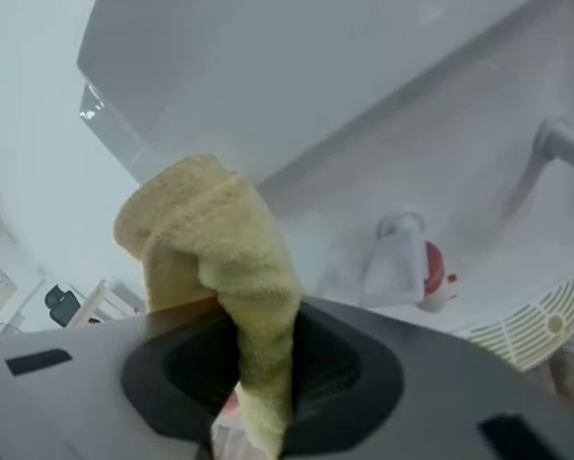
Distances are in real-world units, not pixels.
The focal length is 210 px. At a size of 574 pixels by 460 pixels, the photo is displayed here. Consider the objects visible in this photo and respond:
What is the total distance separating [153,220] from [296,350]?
3.31 inches

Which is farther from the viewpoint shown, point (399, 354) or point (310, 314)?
point (310, 314)

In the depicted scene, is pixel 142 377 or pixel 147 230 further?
pixel 147 230

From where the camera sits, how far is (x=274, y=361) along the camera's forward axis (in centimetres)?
9.2

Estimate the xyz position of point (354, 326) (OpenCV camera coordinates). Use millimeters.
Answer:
(24, 35, 76)

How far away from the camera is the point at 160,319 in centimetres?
7.4

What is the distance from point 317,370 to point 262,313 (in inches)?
1.28

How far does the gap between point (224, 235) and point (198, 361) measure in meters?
0.05

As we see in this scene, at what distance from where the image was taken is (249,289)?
82 mm

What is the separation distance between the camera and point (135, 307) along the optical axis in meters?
1.04

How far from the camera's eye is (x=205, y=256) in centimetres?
7.7

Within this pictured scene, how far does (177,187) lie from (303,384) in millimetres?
102

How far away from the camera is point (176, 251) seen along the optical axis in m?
0.08

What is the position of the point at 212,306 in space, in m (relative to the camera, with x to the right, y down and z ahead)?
(-0.031, 0.033, 0.088)

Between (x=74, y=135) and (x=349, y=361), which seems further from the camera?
(x=74, y=135)

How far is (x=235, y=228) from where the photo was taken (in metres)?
0.08

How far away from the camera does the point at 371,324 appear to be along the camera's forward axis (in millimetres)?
76

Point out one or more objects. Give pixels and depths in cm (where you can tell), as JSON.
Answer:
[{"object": "yellow cloth", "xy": [215, 252], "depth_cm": 7.5}, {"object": "red tap", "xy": [419, 259]}, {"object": "drip grille", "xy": [533, 323]}, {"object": "white water dispenser", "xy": [378, 44]}]
